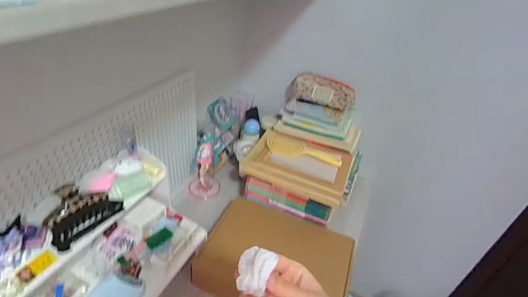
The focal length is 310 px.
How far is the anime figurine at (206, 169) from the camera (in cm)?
98.9
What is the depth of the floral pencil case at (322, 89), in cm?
101.5
